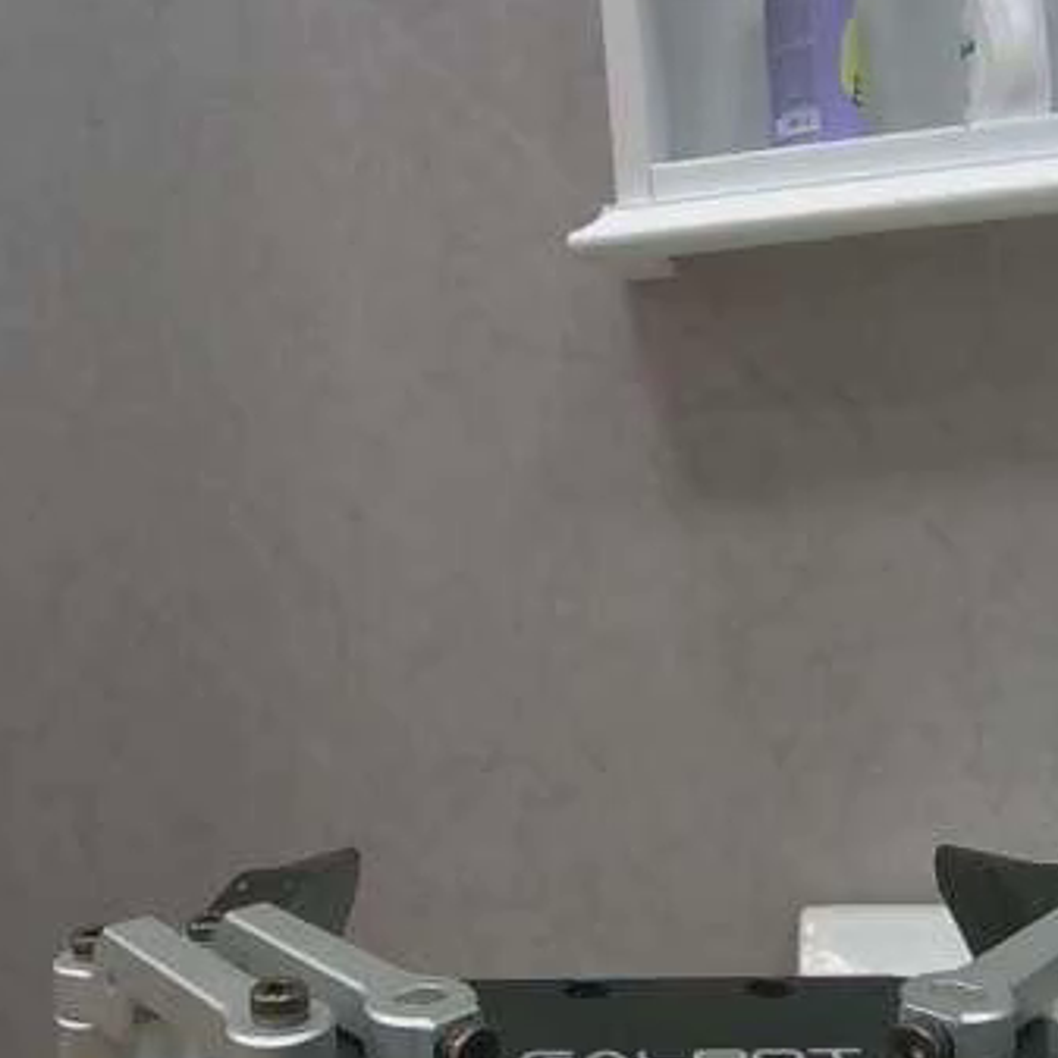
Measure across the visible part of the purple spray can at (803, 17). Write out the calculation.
True size ≈ 4.1 cm
Opposite edges: (767, 20), (854, 13)
Size in the image = √((854 − 767)² + (20 − 13)²) = 87 px
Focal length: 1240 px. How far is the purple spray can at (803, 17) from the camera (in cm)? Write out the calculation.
Distance = focal length × true size / size in the image = 1240 × 4.1 / 87 = 58.4 cm
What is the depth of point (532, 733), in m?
0.739
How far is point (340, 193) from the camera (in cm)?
71.4
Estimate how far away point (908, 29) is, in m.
0.638
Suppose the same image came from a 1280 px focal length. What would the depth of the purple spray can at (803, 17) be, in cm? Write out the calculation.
Distance = focal length × true size / size in the image = 1280 × 4.1 / 87 = 60.3 cm
